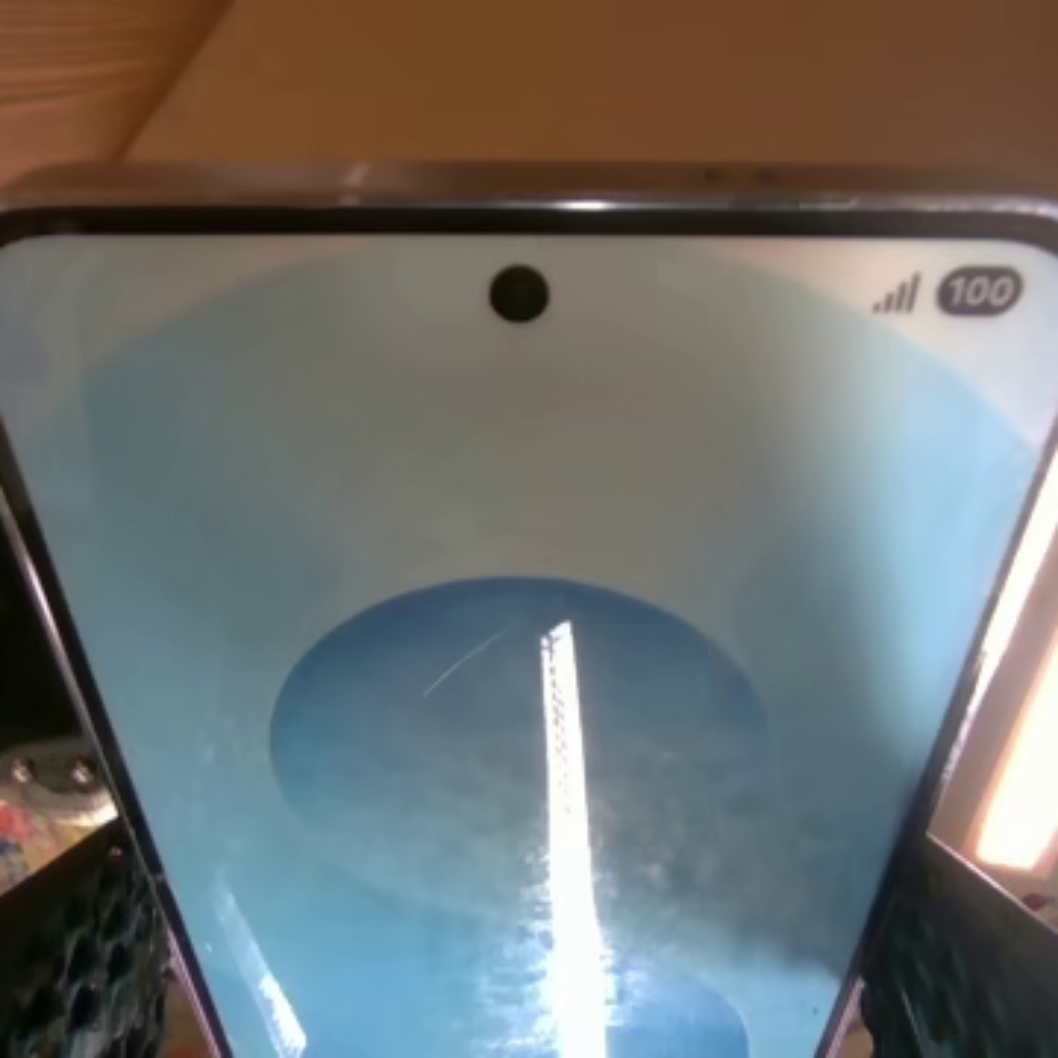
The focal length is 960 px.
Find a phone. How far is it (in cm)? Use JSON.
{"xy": [533, 471], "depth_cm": 6.3}
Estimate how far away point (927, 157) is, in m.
0.758
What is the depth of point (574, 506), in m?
0.064
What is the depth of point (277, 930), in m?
0.090
